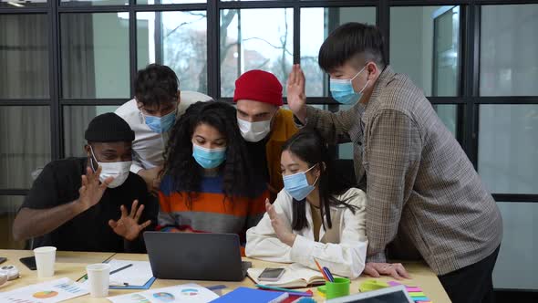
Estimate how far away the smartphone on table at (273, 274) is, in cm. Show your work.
Opposite edges: (257, 279), (285, 269)
Real size across the view ≈ 9.9 cm
Size in pixels = √((285 - 257)² + (279 - 269)²) = 30 px
Focal length ≈ 500 px
Distance from the camera = focal length × real size / size in pixels = 500 × 9.9 / 30 = 165.0 cm
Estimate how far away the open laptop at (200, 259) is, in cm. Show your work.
Opposite edges: (147, 254), (242, 258)
Real size across the view ≈ 31.2 cm
Size in pixels = √((242 - 147)² + (258 - 254)²) = 95 px
Distance from the camera = focal length × real size / size in pixels = 500 × 31.2 / 95 = 164.2 cm
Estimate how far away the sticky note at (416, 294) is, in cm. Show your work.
Opposite edges: (408, 294), (425, 294)
Real size across the view ≈ 5.2 cm
Size in pixels = 425 - 408 = 17 px
Distance from the camera = focal length × real size / size in pixels = 500 × 5.2 / 17 = 152.9 cm
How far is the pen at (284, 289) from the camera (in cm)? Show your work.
Opposite edges: (257, 287), (312, 294)
Real size across the view ≈ 17.6 cm
Size in pixels = √((312 - 257)² + (294 - 287)²) = 55 px
Distance from the camera = focal length × real size / size in pixels = 500 × 17.6 / 55 = 160.0 cm
